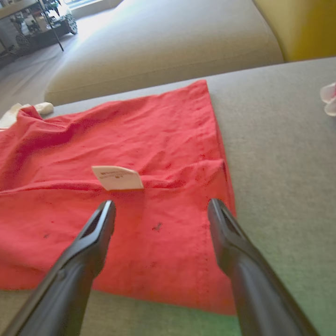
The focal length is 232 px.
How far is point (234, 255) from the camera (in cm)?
7.9
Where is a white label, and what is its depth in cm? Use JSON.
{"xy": [117, 178], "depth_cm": 15.8}
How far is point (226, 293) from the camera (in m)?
0.11
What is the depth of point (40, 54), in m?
2.31
